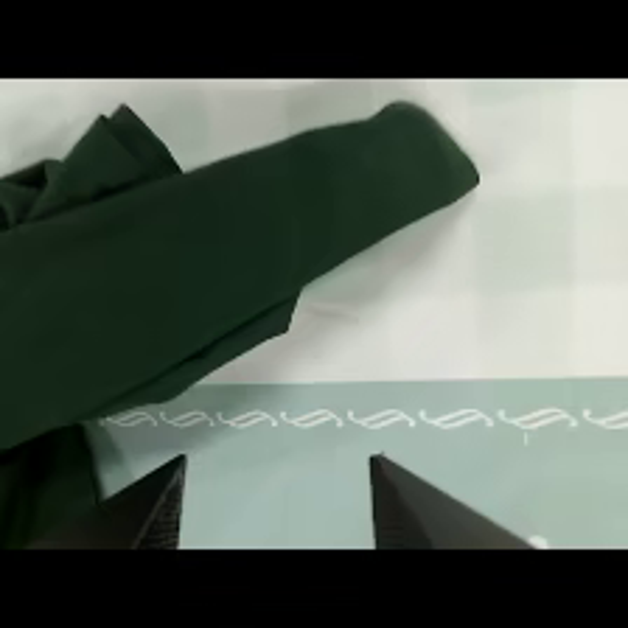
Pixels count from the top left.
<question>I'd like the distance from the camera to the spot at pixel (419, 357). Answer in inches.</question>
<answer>Relative to the camera, the spot at pixel (419, 357) sits at a depth of 12.1 inches.</answer>
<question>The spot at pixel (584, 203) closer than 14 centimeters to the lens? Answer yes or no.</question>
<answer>No.</answer>
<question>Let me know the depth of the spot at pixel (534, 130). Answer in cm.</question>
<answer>The spot at pixel (534, 130) is at a depth of 27.0 centimeters.</answer>
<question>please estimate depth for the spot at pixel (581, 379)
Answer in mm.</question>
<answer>The camera sees the spot at pixel (581, 379) at a depth of 286 millimeters.</answer>
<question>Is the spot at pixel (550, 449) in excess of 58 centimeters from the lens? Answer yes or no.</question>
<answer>No.</answer>
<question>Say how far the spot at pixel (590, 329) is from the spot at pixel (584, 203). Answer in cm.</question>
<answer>The spot at pixel (590, 329) and the spot at pixel (584, 203) sit about 5.4 centimeters from each other.</answer>
